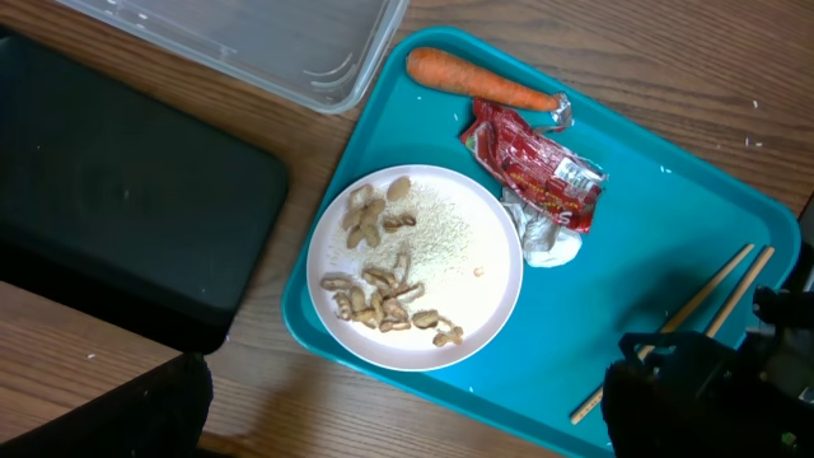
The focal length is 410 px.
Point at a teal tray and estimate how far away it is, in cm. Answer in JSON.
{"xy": [682, 215], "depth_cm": 37.8}
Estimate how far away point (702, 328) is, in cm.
40.2
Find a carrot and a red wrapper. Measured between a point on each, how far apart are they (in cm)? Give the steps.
Carrot: pixel (439, 70), depth ≈ 31.8 cm
Red wrapper: pixel (536, 166), depth ≈ 34.6 cm
Gap in the image plane ≈ 10.8 cm
Depth gap = 34.6 - 31.8 = 2.8 cm
Total distance = √(gap in the image plane² + depth gap²) = √(10.8² + 2.8²) = 11.2 cm
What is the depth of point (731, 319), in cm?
39.7
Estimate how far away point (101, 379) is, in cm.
38.9
